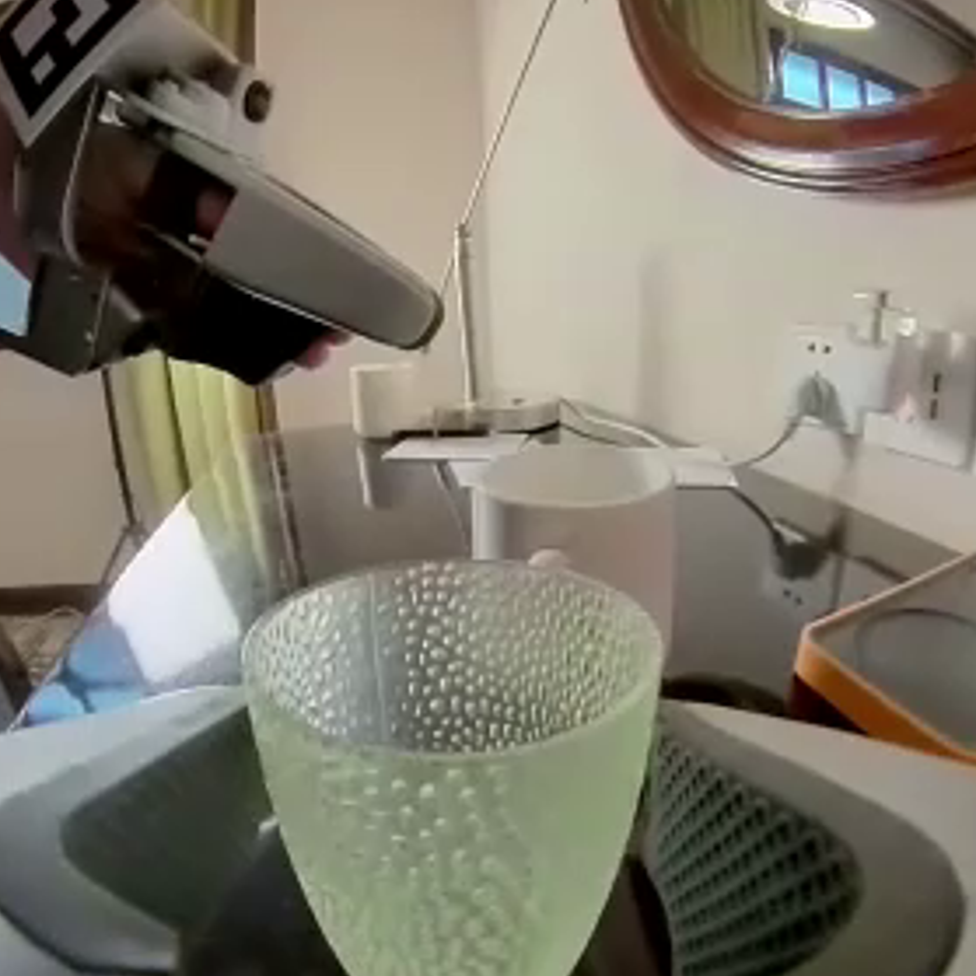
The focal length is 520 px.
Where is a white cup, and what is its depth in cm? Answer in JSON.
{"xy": [592, 508], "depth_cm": 17.6}
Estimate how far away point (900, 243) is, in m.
0.309
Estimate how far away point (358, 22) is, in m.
1.171
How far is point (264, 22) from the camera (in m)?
1.135
